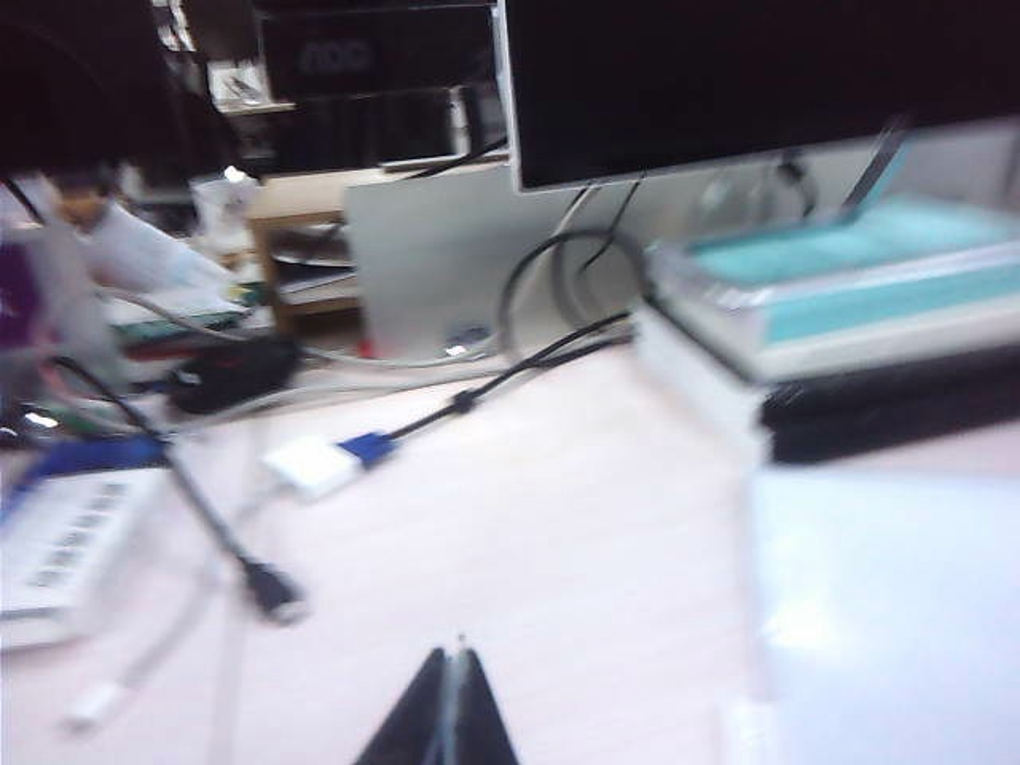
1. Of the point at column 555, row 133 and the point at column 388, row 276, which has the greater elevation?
The point at column 555, row 133
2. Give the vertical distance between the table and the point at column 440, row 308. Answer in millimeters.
49 mm
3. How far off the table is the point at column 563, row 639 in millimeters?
0 mm
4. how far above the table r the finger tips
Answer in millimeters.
188 mm
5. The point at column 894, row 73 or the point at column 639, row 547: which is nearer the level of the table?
The point at column 639, row 547
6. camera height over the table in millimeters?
262 mm
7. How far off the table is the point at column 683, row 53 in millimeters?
244 mm
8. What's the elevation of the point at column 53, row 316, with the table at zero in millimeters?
97 mm
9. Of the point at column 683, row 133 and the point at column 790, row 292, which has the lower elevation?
The point at column 790, row 292
